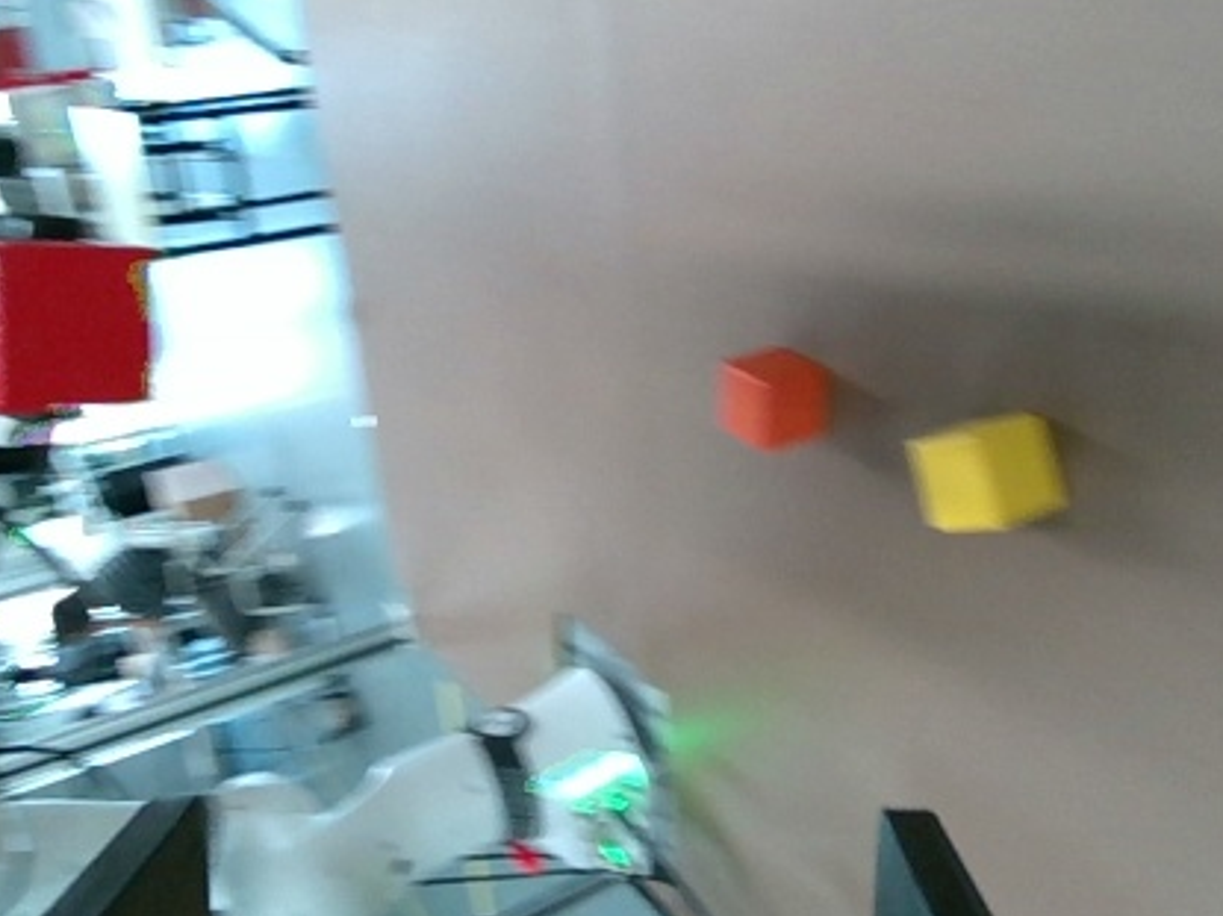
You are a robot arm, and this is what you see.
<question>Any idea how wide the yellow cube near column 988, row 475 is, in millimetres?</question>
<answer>74 mm wide.</answer>
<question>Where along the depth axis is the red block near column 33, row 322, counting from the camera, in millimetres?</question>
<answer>The depth is 363 mm.</answer>
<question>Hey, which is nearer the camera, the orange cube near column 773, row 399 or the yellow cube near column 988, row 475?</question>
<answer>The nearer one is the yellow cube.</answer>
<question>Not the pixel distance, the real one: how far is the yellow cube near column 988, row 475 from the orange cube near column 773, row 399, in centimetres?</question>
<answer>That's roughly 18.1 cm.</answer>
